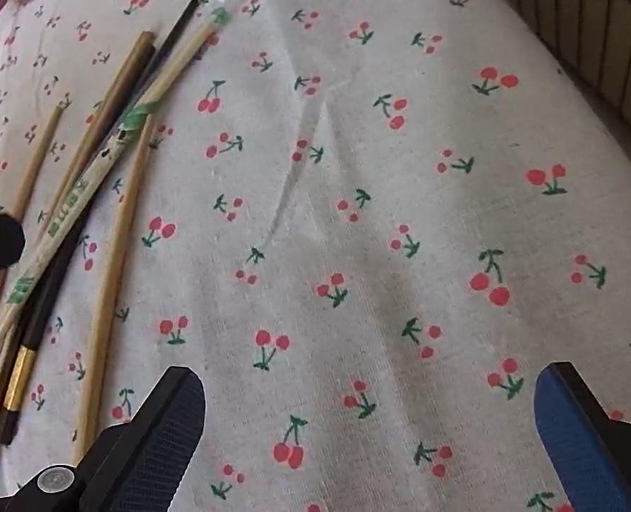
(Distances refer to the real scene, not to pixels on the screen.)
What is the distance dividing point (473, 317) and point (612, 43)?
1.069 feet

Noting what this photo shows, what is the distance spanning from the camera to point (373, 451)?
161 mm

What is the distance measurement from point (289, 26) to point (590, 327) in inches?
7.20

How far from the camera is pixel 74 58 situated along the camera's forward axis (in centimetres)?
28.2

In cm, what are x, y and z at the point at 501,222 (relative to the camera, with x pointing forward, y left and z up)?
(16.7, -6.1, 1.1)

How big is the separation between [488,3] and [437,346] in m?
0.14

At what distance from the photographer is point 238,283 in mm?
199

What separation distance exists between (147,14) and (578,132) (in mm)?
238

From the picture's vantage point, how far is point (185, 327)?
0.20 meters

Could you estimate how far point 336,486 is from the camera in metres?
0.16

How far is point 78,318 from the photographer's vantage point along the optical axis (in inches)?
8.76

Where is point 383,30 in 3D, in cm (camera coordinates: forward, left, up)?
(21.0, -2.8, 9.6)

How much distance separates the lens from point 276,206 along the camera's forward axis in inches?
7.99

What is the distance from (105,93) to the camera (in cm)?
26.3

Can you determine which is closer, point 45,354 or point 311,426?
point 311,426

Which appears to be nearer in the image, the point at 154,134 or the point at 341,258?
the point at 341,258

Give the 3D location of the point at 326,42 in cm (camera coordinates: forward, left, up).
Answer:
(21.9, -0.3, 9.4)

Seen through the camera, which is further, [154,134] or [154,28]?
[154,28]

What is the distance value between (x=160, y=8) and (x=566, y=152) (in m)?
0.23

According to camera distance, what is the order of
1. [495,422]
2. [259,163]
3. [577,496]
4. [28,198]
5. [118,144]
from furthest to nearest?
[28,198] > [118,144] > [259,163] > [495,422] > [577,496]

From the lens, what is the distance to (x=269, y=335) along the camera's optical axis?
18.8cm

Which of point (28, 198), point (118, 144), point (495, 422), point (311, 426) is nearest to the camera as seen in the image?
point (495, 422)
